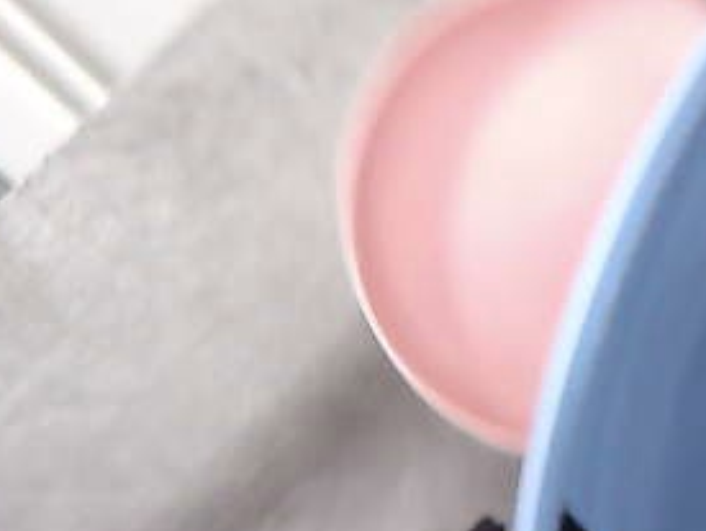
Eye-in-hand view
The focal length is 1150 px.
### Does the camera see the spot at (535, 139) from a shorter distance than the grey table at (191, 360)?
yep

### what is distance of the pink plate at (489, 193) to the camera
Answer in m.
approx. 0.503 metres

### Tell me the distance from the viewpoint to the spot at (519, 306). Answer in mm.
approx. 487 millimetres

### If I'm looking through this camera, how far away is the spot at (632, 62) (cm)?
approx. 49.3 centimetres

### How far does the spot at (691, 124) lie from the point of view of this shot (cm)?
approx. 9.4 centimetres

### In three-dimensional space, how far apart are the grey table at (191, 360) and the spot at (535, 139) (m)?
approx. 0.276 metres

